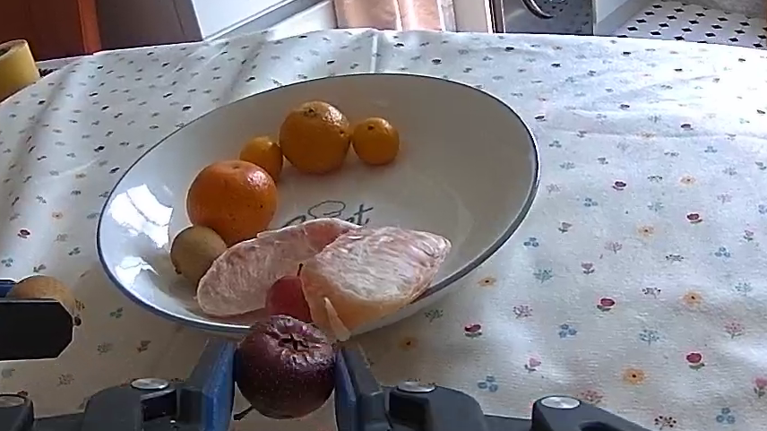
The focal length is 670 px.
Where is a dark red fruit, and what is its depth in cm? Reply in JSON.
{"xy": [286, 365], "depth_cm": 12.5}
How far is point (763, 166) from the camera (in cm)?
28.1
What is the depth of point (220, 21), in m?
1.149
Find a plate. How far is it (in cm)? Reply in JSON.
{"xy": [485, 115], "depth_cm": 32.3}
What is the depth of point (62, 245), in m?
0.374
